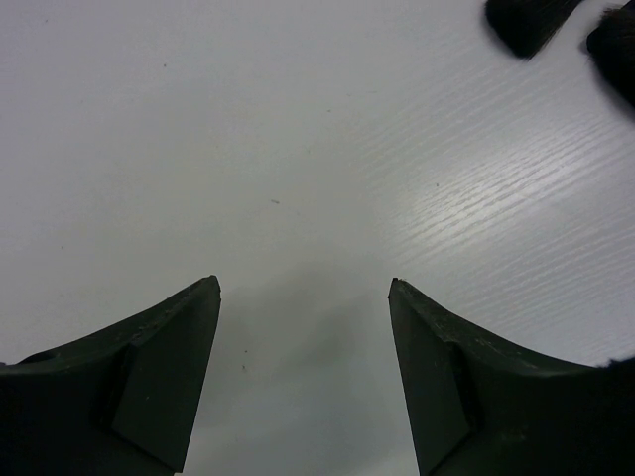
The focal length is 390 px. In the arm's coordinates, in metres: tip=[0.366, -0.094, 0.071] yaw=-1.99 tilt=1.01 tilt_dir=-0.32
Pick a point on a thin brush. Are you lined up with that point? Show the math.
Thin brush: at (526, 24)
Spot straight below the gripper: (326, 287)
Offset right in the image: about 0.105 m
Offset up in the image: about 0.130 m
Image right, in the arm's axes = (cos(yaw), sin(yaw)) = (cos(-1.99), sin(-1.99)) = (-0.407, -0.913)
Image up, in the arm's axes = (-sin(yaw), cos(yaw)) = (0.913, -0.407)
Move = offset right * image right + offset up * image up = 0.105 * (-0.407, -0.913) + 0.130 * (0.913, -0.407) = (0.076, -0.149) m
Goal = tip + move = (0.366, -0.094) + (0.076, -0.149) = (0.442, -0.243) m
Distance to move = sqrt(0.076^2 + (-0.149)^2) = 0.167 m
Lined up (within 0.02 m)? 0.167 >= 0.02, so no
